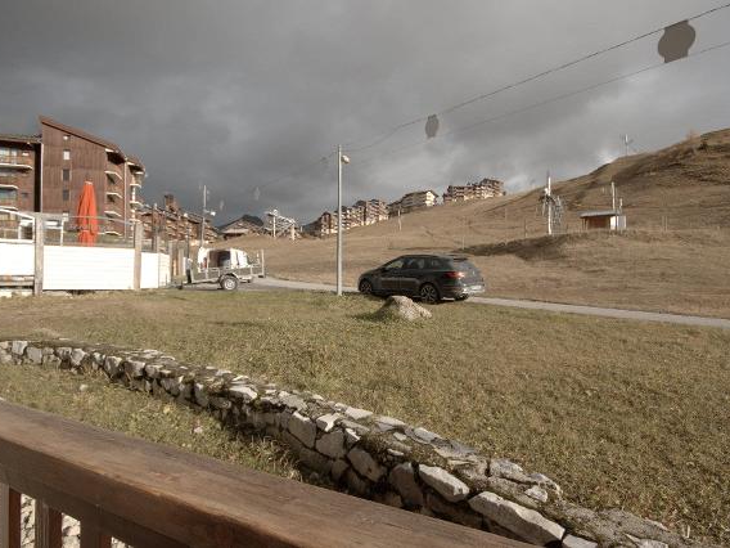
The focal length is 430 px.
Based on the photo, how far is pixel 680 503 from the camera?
341cm

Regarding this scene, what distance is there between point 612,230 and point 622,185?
48310mm

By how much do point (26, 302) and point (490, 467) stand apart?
13482 millimetres

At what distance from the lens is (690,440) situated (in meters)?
4.49

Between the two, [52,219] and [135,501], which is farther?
[52,219]

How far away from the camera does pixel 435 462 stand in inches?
127

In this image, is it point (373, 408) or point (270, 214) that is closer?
point (373, 408)

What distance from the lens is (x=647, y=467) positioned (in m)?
3.95

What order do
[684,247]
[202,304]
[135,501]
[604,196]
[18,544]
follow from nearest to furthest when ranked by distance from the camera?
[135,501] → [18,544] → [202,304] → [684,247] → [604,196]

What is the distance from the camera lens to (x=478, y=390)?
18.8 ft

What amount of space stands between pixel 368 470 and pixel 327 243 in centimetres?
5381

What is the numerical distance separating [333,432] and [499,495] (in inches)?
62.0

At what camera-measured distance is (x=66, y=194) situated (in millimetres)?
46215

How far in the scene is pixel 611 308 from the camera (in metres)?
14.5

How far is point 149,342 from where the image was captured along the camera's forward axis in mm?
7801

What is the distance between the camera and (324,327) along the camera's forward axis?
30.6 ft

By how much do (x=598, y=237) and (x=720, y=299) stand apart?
58.1 ft

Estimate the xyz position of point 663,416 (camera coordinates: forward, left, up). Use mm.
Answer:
(5090, -3428, -1634)

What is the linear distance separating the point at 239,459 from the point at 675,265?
1005 inches

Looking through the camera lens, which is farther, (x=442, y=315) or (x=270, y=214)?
(x=270, y=214)

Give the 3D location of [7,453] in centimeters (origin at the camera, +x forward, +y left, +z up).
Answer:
(111, 94, -47)

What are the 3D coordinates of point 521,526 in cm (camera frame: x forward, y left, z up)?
(258, -92, -149)

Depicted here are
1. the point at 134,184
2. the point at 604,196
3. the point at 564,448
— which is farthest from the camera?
the point at 604,196
